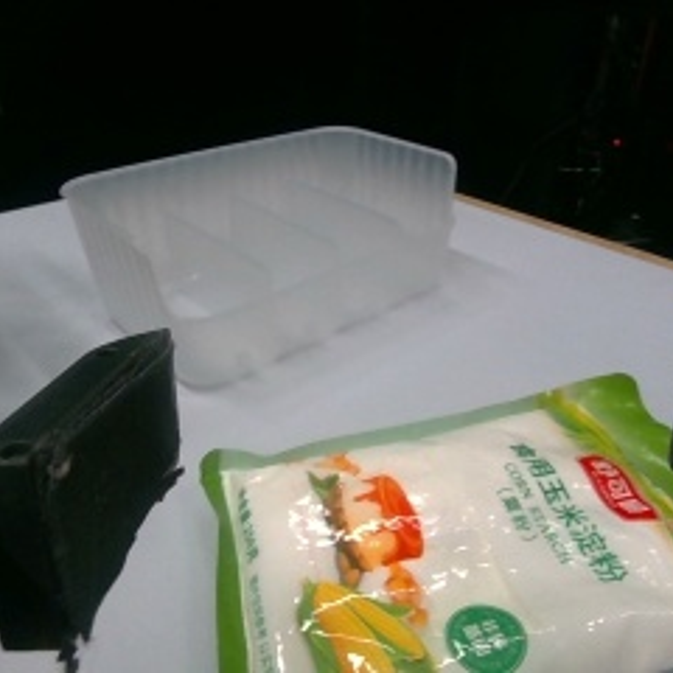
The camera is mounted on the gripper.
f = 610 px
The distance from the tray at pixel x=262, y=239 to the bag at pixel x=472, y=548 is 271 mm.
From the image, the width of the tray is estimated at 242 mm.
The depth of the tray is 424 mm.
Measured from the camera, the bag is 224 mm away.
